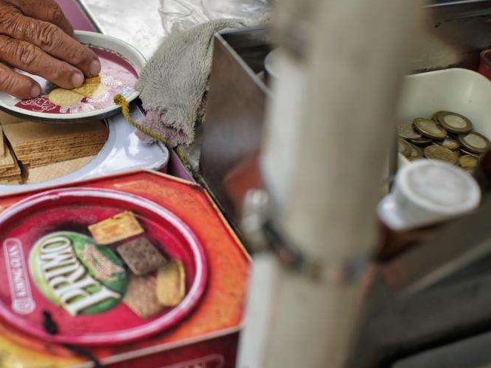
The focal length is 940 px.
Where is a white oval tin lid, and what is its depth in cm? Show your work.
Position in the image: (89, 95)
Endpoints: (7, 111), (144, 62)
Apparent size = √((144 − 7)² + (111 − 62)²) = 145 px
Real size ≈ 12.7 cm
Depth = focal length × real size / apparent size = 940 × 12.7 / 145 = 82.3 cm
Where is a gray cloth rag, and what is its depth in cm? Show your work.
Position in the image: (180, 81)
Endpoints: (150, 141), (205, 22)
Apparent size = √((205 − 150)² + (141 − 22)²) = 131 px
Real size ≈ 10.5 cm
Depth = focal length × real size / apparent size = 940 × 10.5 / 131 = 75.3 cm
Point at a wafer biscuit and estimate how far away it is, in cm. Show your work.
Position in the image: (54, 142)
Endpoints: (9, 143), (106, 139)
Apparent size = √((106 − 9)² + (143 − 139)²) = 97 px
Real size ≈ 8.4 cm
Depth = focal length × real size / apparent size = 940 × 8.4 / 97 = 81.4 cm
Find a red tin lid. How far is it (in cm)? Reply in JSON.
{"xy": [70, 241], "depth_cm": 63.2}
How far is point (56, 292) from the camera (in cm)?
59.9
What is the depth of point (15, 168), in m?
0.79
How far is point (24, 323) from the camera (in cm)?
57.4
